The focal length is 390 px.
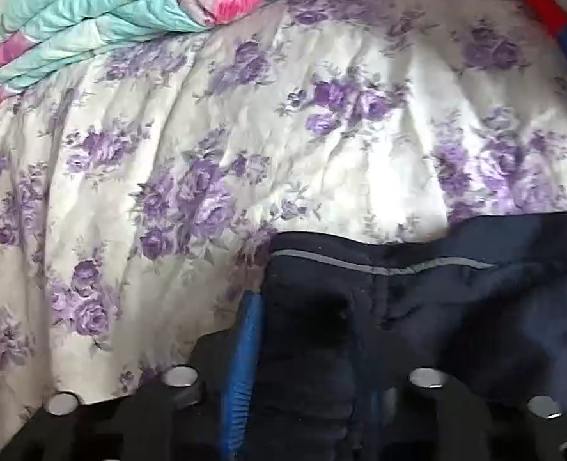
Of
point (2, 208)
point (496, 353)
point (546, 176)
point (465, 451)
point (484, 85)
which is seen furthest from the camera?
point (2, 208)

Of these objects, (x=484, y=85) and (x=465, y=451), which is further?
(x=484, y=85)

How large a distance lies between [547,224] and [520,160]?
0.039 meters

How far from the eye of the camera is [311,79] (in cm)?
19.9

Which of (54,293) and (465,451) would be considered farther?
(54,293)

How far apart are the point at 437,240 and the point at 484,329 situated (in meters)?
0.041

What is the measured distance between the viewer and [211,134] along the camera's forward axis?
0.678ft

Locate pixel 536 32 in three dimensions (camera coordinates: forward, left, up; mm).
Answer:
(187, -160, 124)

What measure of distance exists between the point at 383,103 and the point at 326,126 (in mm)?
31

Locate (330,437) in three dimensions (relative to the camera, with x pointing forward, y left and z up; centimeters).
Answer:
(11.8, -1.5, -7.0)

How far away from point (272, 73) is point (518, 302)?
6.77 inches

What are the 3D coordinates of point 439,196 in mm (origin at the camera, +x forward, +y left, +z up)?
(164, -69, 15)

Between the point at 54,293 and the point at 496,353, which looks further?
the point at 54,293

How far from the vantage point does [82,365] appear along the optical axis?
177 millimetres

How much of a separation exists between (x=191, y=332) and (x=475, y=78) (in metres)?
0.195

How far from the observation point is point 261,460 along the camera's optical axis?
120mm

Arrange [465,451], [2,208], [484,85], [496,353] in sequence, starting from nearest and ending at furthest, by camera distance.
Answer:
[465,451] → [496,353] → [484,85] → [2,208]

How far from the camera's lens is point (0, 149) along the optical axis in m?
0.280

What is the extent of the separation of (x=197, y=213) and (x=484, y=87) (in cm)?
16.6

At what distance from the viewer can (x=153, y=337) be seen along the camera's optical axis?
17.2 centimetres

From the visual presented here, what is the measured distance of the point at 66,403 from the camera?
0.067 meters

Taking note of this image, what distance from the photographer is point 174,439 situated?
6.3 cm

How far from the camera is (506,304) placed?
127 mm
